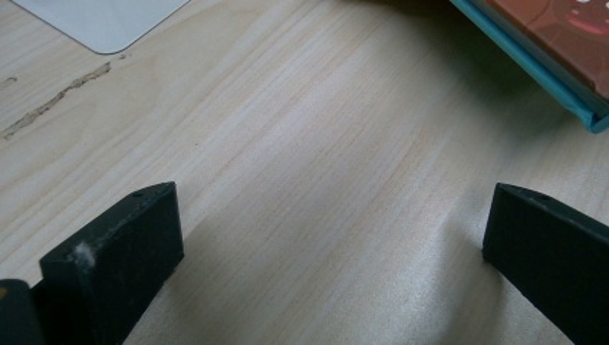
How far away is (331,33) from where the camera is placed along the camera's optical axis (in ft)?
0.46

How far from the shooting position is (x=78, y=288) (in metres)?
0.05

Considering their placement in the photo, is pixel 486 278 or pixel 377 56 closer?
pixel 486 278

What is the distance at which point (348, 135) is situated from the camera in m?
0.12

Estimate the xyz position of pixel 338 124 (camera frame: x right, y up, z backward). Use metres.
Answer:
(0.013, 0.018, -0.118)

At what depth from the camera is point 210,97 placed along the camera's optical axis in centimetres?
12.4

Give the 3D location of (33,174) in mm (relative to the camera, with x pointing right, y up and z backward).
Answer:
(-95, -1, -109)

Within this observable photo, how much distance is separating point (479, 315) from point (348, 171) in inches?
2.27

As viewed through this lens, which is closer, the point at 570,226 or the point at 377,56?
the point at 570,226

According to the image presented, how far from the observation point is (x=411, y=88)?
0.414 ft

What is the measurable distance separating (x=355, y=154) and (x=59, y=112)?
0.12 m

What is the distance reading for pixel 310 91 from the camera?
0.12 m

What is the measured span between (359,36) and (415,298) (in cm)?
10.9

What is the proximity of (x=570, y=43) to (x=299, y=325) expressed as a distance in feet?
0.35

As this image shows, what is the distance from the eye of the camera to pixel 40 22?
14.3cm

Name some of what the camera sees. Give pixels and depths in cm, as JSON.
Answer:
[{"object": "teal-edged book", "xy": [546, 65], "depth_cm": 8.6}]

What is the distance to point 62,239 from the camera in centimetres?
9.8
